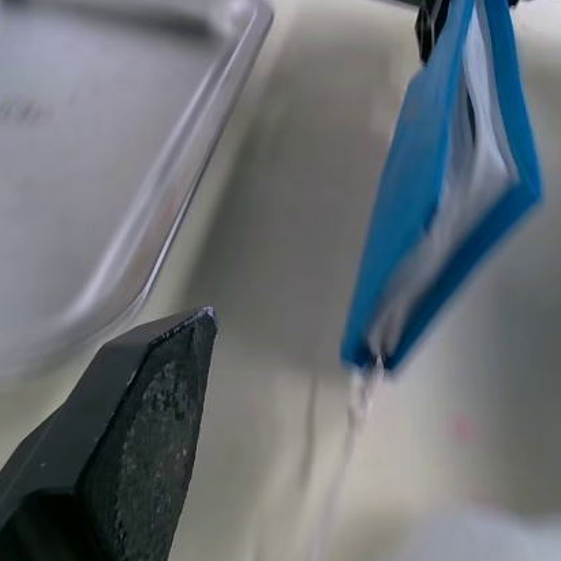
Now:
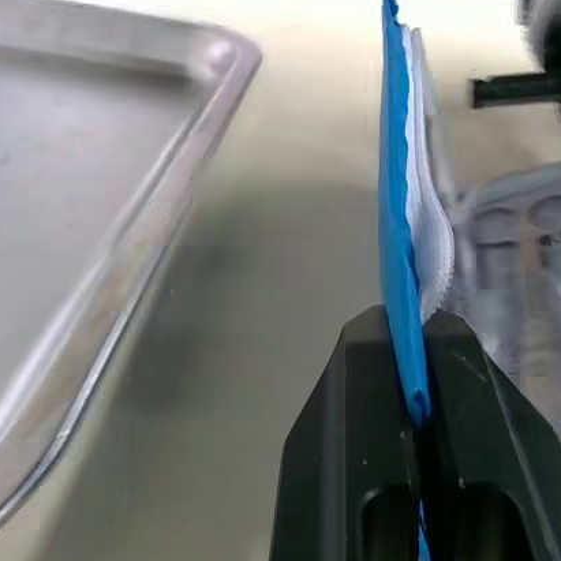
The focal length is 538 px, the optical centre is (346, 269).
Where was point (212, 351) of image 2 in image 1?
[238, 245]
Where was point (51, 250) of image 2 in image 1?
[117, 171]
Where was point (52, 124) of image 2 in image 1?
[104, 69]
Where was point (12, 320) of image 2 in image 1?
[97, 219]
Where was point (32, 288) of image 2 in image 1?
[107, 198]
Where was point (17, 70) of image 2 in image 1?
[67, 17]
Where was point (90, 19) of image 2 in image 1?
out of view
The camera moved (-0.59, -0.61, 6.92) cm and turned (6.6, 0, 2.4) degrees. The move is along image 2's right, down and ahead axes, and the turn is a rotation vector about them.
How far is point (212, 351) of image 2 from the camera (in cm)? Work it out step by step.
In image 1: (238, 245)
Lens distortion: small
Without the rotation = (238, 245) rotated by (-6.6, 0, -2.4) degrees = (238, 312)
Disparity in y = 312 - 351 = -39 px
Pixels from centre = 312 - 269 = 43 px
Depth = (focal length * move down - pixels from centre * move ahead) / disparity = (538 * (-0.61) - 43 * 6.92) / (-39) = (-328.18 - 297.56) / (-39) = -625.74 / (-39) = 16.0 cm
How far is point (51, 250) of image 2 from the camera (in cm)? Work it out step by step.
In image 1: (117, 171)
Lens distortion: small
Without the rotation = (117, 171) rotated by (-6.6, 0, -2.4) degrees = (117, 243)
Disparity in x = 117 - 51 = 66 px
Pixels from centre = 117 - 346 = -229 px
Depth = (focal length * move right - pixels from centre * move ahead) / disparity = (538 * (-0.59) - (-229) * 6.92) / 66 = (-317.42 - (-1584.68)) / 66 = 1267.26 / 66 = 19.2 cm
